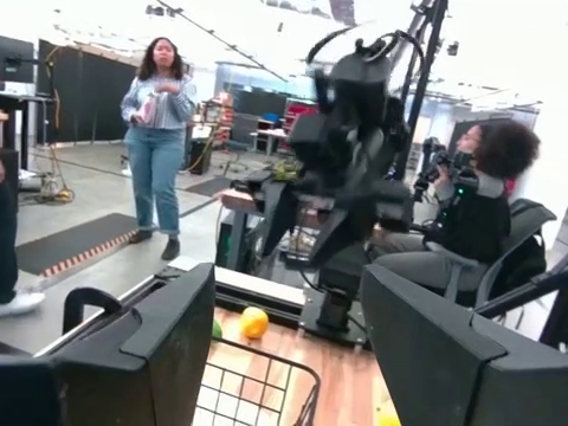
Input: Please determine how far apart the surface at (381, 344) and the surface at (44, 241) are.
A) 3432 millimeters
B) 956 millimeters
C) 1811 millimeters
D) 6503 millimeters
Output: A) 3432 millimeters
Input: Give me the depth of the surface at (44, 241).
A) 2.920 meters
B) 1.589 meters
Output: A) 2.920 meters
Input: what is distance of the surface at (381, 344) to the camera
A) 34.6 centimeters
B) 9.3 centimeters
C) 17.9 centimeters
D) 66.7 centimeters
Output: B) 9.3 centimeters
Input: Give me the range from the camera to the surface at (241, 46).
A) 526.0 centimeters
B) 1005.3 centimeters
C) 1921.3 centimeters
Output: A) 526.0 centimeters
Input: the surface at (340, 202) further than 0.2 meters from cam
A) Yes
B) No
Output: A) Yes
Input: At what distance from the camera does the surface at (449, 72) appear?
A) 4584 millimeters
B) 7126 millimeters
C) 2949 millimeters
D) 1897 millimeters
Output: A) 4584 millimeters
